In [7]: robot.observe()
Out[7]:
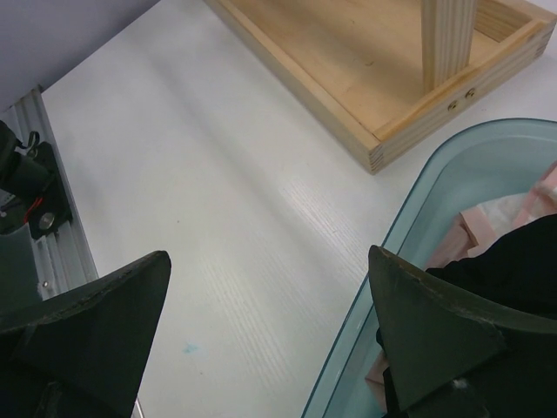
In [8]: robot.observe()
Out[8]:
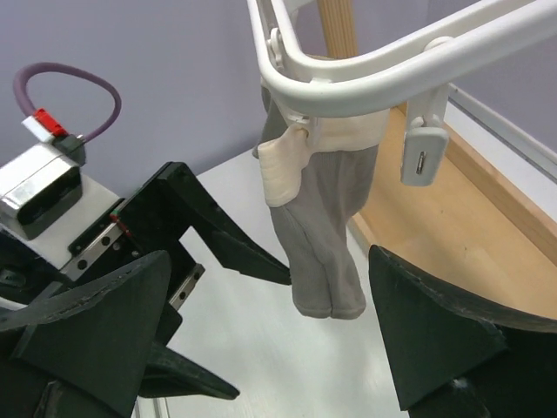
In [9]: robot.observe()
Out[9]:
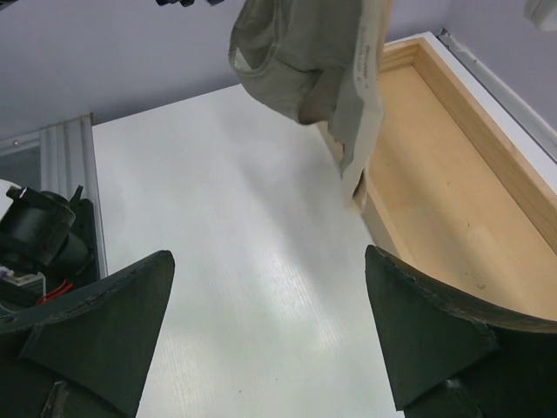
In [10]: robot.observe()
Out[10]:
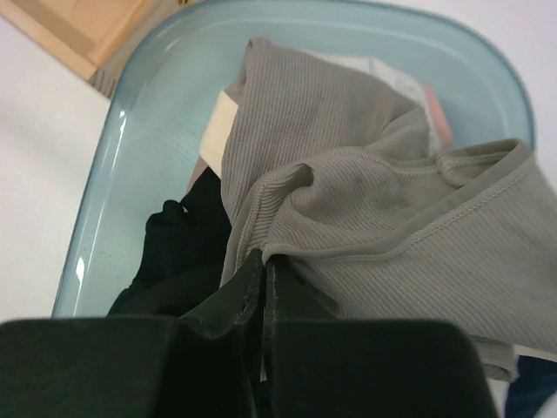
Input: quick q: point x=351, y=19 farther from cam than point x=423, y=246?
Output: yes
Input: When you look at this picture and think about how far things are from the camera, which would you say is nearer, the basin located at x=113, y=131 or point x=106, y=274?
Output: the basin located at x=113, y=131
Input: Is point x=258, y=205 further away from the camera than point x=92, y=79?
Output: no
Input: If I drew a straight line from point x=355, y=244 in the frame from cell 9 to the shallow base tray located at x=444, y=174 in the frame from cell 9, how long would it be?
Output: 186 millimetres
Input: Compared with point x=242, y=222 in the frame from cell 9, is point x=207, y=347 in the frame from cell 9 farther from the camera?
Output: no
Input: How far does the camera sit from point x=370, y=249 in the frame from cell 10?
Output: 129 millimetres
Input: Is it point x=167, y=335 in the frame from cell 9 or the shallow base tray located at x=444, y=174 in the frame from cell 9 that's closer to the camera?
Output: point x=167, y=335 in the frame from cell 9
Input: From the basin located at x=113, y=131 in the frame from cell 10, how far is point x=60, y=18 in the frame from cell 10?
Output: 227 millimetres
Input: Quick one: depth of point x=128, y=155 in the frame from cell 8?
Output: 679 millimetres
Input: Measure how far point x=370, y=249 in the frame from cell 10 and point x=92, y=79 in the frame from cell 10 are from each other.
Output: 266 millimetres
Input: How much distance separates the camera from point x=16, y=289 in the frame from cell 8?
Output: 201 millimetres
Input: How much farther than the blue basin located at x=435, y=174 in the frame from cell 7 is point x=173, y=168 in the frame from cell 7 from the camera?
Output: 218 millimetres
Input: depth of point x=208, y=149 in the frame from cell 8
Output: 743 millimetres
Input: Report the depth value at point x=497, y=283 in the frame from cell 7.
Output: 229 millimetres
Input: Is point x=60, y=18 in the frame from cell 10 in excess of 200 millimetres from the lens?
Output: yes
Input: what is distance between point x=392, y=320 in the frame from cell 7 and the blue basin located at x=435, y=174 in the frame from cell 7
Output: 201 millimetres
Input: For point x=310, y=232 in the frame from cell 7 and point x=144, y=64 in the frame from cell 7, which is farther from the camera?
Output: point x=144, y=64 in the frame from cell 7
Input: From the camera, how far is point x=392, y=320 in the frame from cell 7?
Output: 118 millimetres
